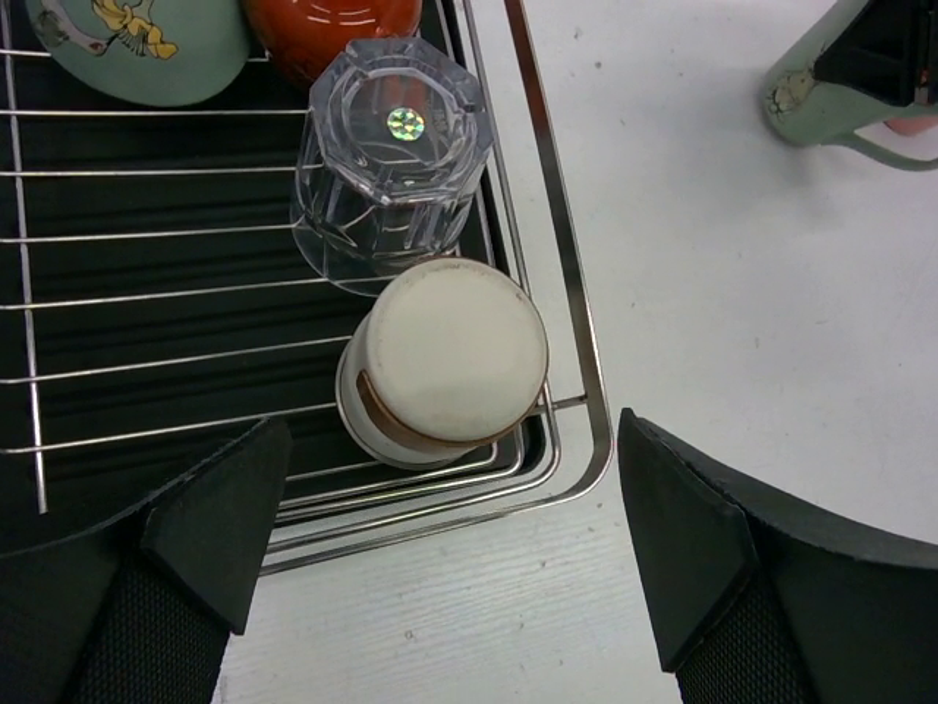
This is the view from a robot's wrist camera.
Q1. Does the large teal mug at pixel (x=151, y=52) need to move down or up in the image so that it reaches the dish rack at pixel (x=132, y=363)?
A1. down

Q2. Which sideways direction, as seen in the image, moves the gripper away from the large teal mug at pixel (x=151, y=52)?
A2. right

Q3. In this photo, is the gripper on the left or the right side of the dish rack at pixel (x=132, y=363)?
A3. right

Q4. Can you tell me whether moving the gripper 80 millimeters forward would bring its fingertips beyond the large teal mug at pixel (x=151, y=52)?
A4. no

